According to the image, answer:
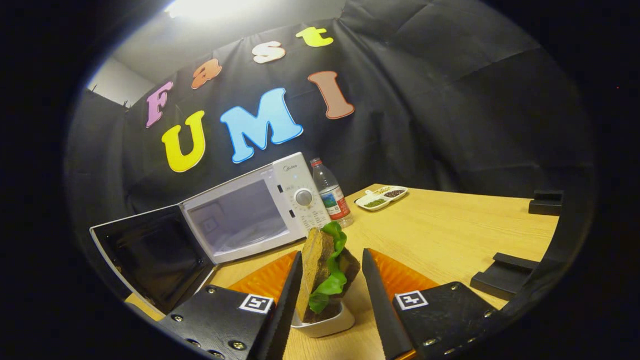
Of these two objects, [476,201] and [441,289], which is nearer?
[441,289]

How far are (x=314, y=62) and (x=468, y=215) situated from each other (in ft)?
3.31

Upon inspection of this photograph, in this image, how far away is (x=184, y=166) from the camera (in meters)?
0.72

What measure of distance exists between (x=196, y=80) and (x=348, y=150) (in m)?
1.05

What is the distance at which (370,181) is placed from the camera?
82.8cm

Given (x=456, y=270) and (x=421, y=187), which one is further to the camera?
(x=421, y=187)

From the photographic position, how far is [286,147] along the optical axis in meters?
0.76

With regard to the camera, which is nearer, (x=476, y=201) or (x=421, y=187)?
(x=476, y=201)

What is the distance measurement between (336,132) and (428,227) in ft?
2.05

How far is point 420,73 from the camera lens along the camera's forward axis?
54.6cm

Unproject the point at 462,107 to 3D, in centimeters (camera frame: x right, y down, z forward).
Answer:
(50.4, -30.0, 45.0)

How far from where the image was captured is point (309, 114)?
2.519 feet

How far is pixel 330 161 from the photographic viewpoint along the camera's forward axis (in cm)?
79.6

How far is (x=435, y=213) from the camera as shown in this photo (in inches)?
12.96

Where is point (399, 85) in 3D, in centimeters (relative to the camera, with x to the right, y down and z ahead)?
(35.8, -49.9, 67.5)

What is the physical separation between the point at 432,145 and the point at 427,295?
0.78 meters

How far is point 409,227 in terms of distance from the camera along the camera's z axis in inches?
12.81

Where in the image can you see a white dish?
[326, 323]
